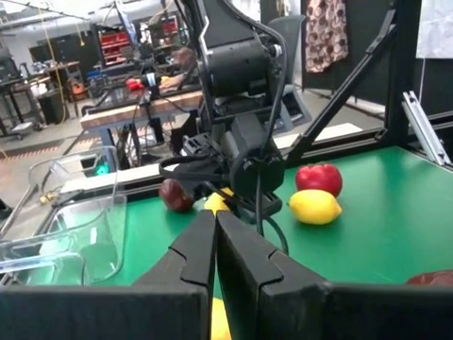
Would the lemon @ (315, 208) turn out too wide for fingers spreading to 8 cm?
no
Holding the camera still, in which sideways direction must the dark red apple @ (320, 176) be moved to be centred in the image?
left
